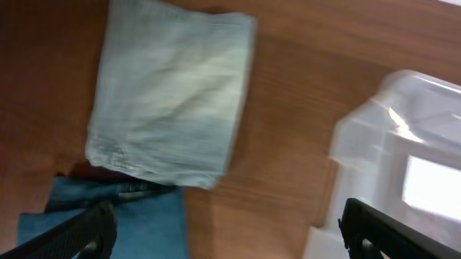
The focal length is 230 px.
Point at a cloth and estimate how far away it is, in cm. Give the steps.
Pixel: (175, 58)
Endpoints: (98, 80), (241, 105)
Size in pixels = sqrt((241 - 98)^2 + (105 - 80)^2) = 145 px
Actual size: about 19.1 cm
Distance from the camera = focal length * actual size / size in pixels = 230 * 19.1 / 145 = 30.3 cm
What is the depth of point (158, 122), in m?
0.296
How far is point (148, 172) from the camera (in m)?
0.290
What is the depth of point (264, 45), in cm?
37.6
